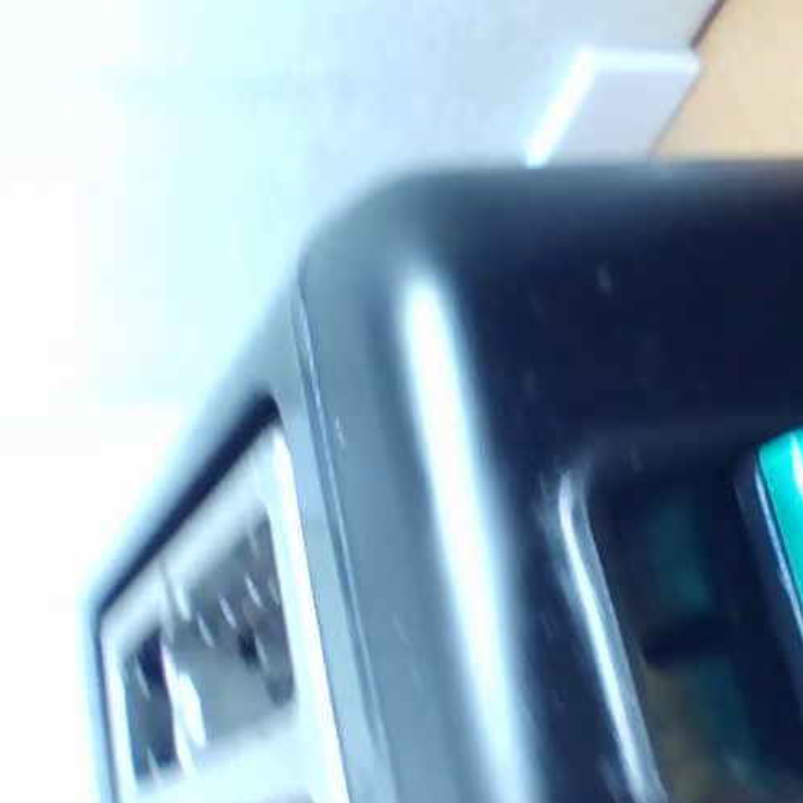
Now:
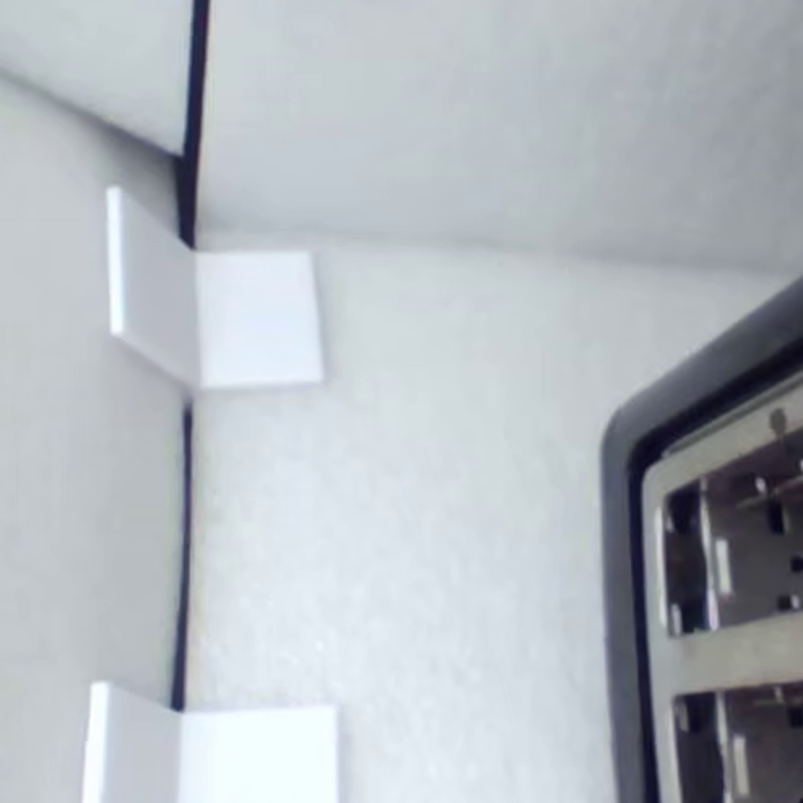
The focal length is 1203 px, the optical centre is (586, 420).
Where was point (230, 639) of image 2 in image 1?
out of view
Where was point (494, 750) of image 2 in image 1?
out of view
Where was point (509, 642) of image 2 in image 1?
out of view
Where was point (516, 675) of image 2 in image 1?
out of view
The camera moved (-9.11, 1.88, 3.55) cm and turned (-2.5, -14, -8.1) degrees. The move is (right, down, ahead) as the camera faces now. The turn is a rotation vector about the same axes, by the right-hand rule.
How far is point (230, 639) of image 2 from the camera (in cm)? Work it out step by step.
Same point in image 1: out of view, so can't triangulate
Depth ≈ 44.4 cm
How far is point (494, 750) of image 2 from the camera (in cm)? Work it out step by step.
Same point in image 1: out of view, so can't triangulate
Depth ≈ 45.6 cm
